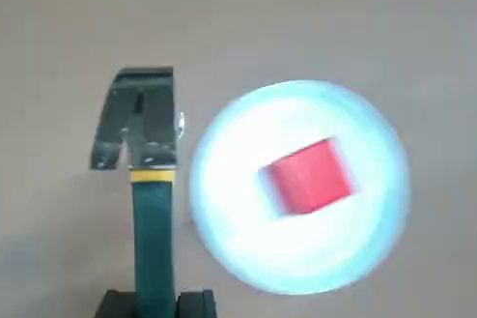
Input: depth of the plate seen at column 232, row 238
A) 4.2 inches
B) 12.7 inches
C) 22.1 inches
D) 7.3 inches
Output: B)
Input: Is the red wooden cube seen at column 310, row 175 more than 4 inches wide, edge to edge?
A) No
B) Yes
Output: A)
Input: Seen from the camera, which is farther off, the hammer seen at column 153, row 226 or the red wooden cube seen at column 310, row 175?
A) the hammer
B) the red wooden cube
Output: B)
